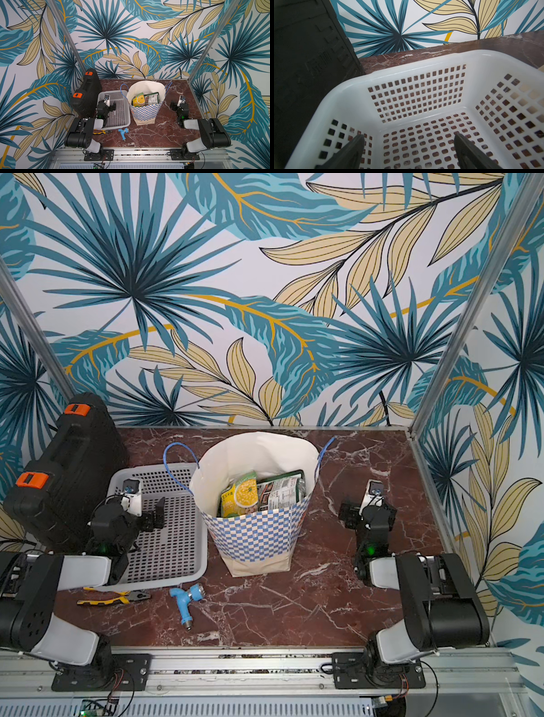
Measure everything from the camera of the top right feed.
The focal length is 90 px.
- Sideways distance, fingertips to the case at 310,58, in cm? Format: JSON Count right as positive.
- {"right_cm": -13.7}
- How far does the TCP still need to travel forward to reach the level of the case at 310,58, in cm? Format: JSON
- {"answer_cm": 7.0}
